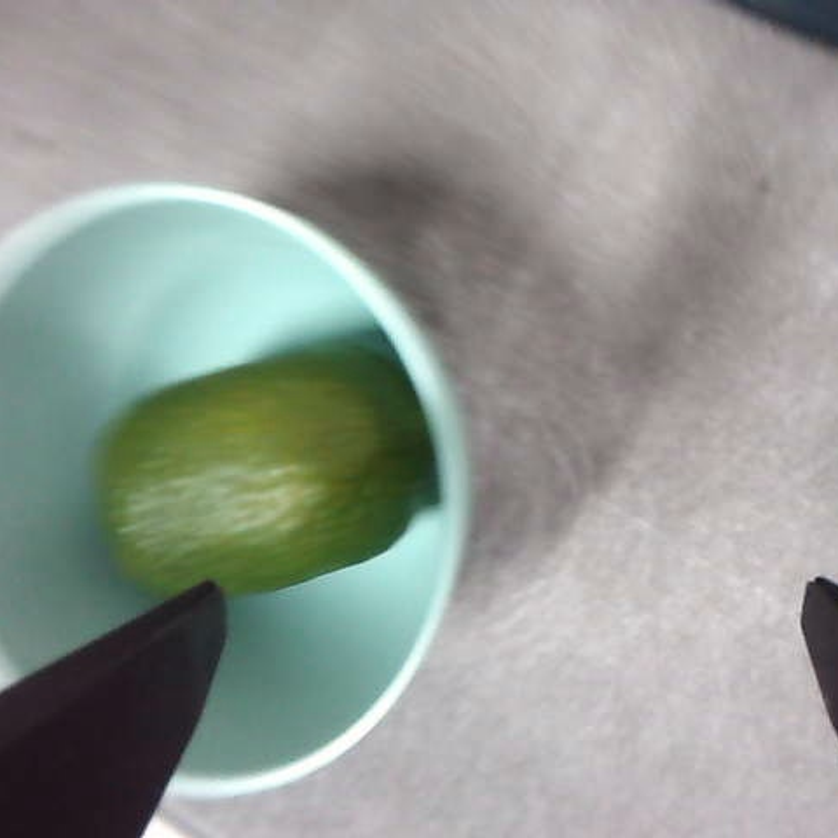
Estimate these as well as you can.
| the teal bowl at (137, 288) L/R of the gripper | left |
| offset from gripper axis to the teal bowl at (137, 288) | left: 0.08 m / up: 0.04 m |
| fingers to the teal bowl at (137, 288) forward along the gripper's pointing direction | 0.07 m |
